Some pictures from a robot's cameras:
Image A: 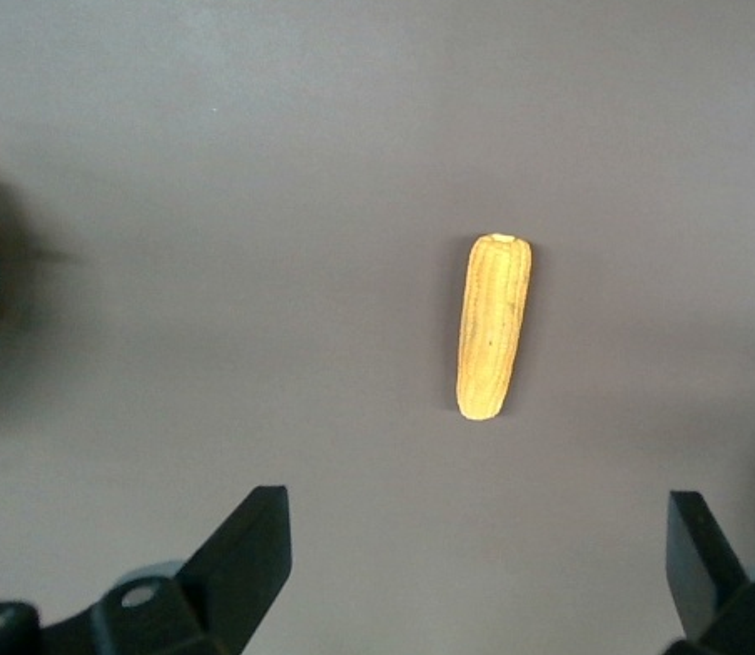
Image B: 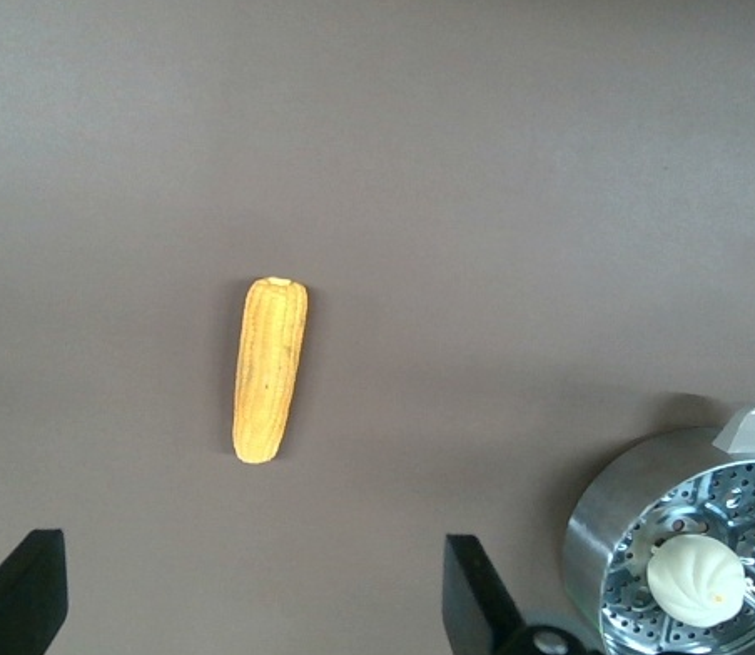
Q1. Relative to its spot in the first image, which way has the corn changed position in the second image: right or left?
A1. left

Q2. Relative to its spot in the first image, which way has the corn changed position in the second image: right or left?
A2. left

